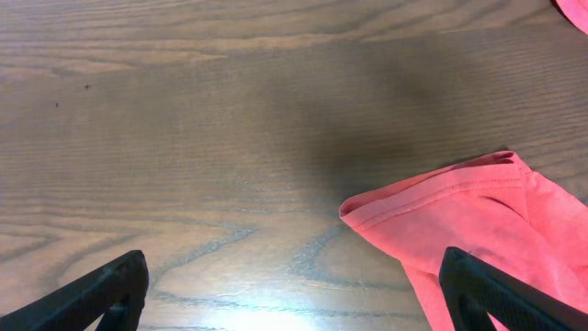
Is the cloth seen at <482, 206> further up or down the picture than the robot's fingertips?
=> up
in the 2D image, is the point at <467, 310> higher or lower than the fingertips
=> lower
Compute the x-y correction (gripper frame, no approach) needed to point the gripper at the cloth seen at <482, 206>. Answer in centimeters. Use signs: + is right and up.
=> +15.1, -5.7
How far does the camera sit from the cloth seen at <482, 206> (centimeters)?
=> 23.5
